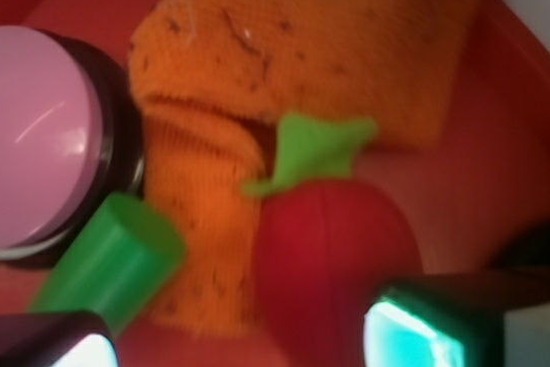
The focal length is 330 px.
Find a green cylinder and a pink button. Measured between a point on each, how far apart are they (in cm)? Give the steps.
Green cylinder: pixel (109, 266), depth ~ 8.7 cm
Pink button: pixel (9, 135), depth ~ 9.2 cm
Offset across the image ~ 4.9 cm
Depth offset = 9.2 - 8.7 = 0.5 cm
Distance = sqrt(offset across the image**2 + depth offset**2) = sqrt(4.9**2 + 0.5**2) = 4.9 cm
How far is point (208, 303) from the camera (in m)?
0.105
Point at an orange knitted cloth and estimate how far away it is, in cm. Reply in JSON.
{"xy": [311, 55], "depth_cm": 8.6}
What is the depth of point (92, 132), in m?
0.093
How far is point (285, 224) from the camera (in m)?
0.079
